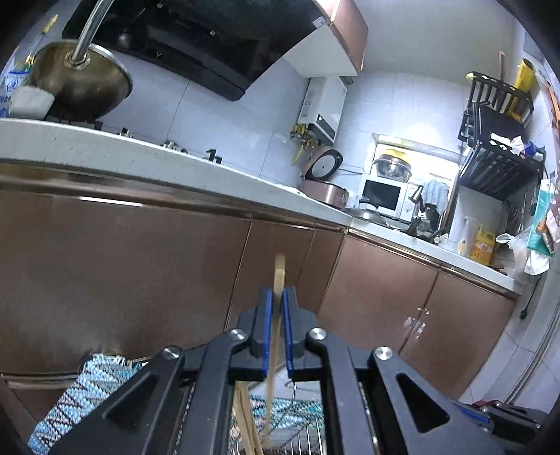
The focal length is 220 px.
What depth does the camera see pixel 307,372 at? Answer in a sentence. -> Measured from the camera, pixel 307,372 is 3 in away.
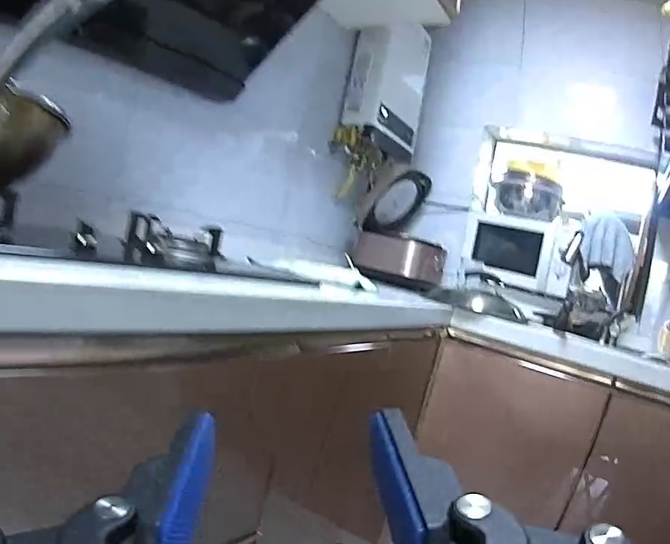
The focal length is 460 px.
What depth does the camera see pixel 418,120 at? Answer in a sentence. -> Measured from the camera, pixel 418,120 is 70 in away.
